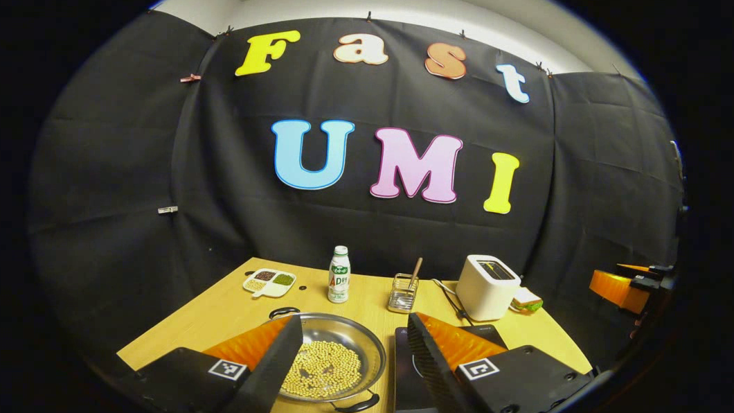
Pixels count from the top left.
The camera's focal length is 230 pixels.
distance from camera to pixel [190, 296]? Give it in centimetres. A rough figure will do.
Depth: 77 cm.

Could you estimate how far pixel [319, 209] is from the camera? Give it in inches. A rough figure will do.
34 in or so.

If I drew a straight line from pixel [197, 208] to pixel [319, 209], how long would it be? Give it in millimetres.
Close to 588 mm.

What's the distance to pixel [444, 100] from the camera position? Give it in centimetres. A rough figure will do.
I'd say 77 cm.

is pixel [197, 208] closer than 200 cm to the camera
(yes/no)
yes

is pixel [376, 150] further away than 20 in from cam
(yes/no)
yes

